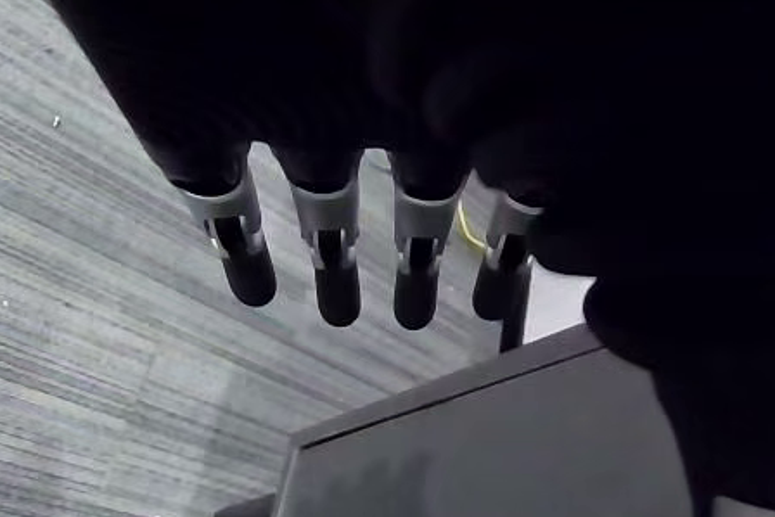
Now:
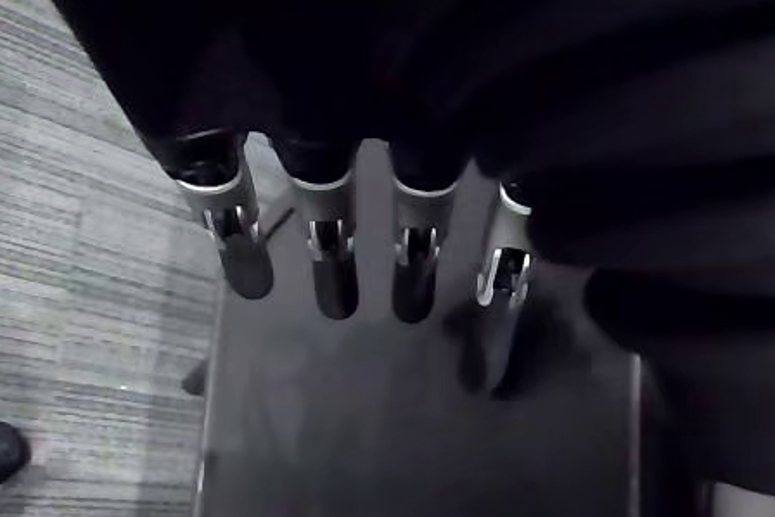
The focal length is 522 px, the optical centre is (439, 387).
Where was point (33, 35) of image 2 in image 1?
[144, 204]
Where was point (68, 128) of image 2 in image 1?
[158, 281]
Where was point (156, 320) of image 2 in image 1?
[201, 455]
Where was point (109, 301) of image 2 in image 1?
[161, 433]
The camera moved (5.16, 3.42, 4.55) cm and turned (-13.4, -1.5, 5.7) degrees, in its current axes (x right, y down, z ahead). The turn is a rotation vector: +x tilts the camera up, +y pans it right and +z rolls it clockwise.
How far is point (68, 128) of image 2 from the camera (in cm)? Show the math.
In image 1: (158, 281)
Lens distortion: small
Corrected for the turn = (158, 281) rotated by (13.4, 1.5, -5.7) degrees = (140, 178)
Shift in x = 140 - 68 = 72 px
Pixels from centre = 140 - 439 = -299 px
Depth = (focal length * move right - pixels from centre * move ahead) / shift = (522 * 5.16 - (-299) * 4.55) / 72 = (2693.52 - (-1360.45)) / 72 = 4053.97 / 72 = 56.3 cm
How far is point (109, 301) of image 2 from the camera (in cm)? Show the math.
In image 1: (161, 433)
Lens distortion: small
Corrected for the turn = (161, 433) rotated by (13.4, 1.5, -5.7) degrees = (178, 337)
Shift in x = 178 - 109 = 69 px
Pixels from centre = 178 - 439 = -261 px
Depth = (focal length * move right - pixels from centre * move ahead) / shift = (522 * 5.16 - (-261) * 4.55) / 69 = (2693.52 - (-1187.55)) / 69 = 3881.07 / 69 = 56.2 cm
